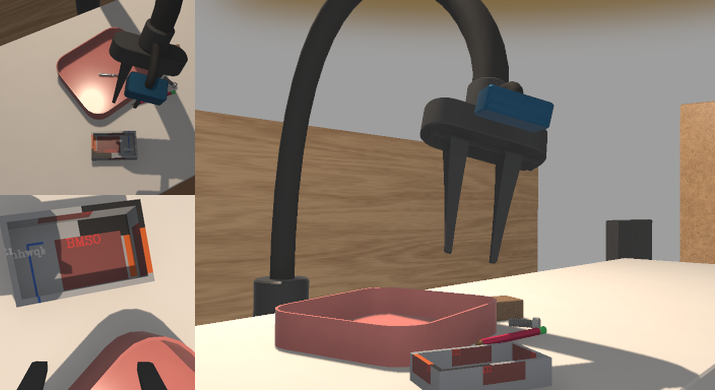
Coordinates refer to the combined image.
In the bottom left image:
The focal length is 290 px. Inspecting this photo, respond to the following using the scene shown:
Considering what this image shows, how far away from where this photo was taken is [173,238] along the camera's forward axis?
24.4 cm

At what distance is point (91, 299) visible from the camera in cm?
22.5

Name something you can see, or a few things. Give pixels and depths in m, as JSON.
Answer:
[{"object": "tray", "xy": [76, 251], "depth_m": 0.220}]

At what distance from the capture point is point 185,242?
24.6 centimetres

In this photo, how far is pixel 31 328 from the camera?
0.213 metres

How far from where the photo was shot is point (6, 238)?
189 mm

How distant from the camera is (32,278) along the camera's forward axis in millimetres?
212

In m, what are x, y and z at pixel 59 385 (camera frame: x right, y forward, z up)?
(-0.029, 0.217, -0.071)

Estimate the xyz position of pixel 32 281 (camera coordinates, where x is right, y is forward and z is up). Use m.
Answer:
(-0.048, 0.212, 0.008)

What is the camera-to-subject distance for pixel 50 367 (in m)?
0.216

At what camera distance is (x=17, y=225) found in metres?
0.204
